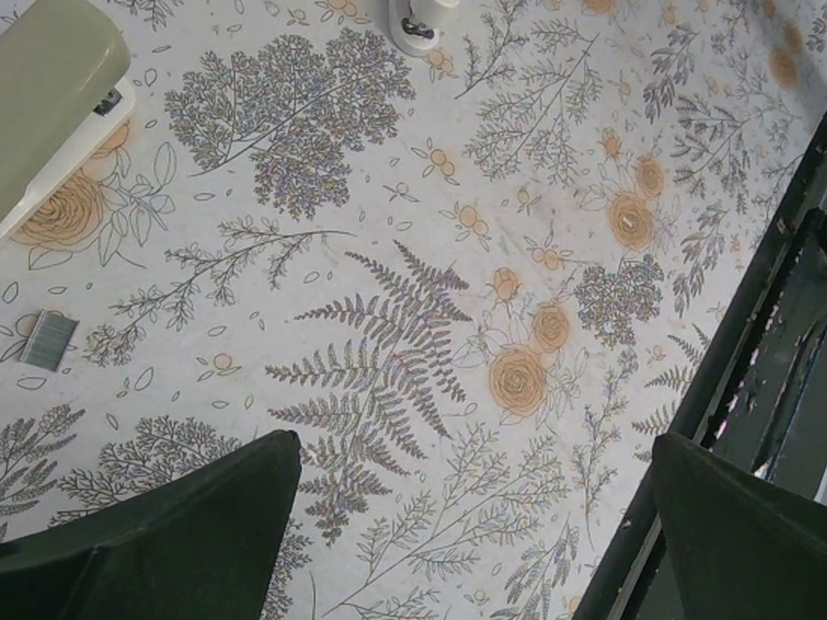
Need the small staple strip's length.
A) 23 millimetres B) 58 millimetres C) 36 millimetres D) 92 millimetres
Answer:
A) 23 millimetres
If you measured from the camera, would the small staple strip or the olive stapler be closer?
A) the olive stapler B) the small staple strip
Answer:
A) the olive stapler
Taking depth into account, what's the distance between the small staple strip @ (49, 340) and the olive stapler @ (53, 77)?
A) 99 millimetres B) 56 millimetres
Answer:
A) 99 millimetres
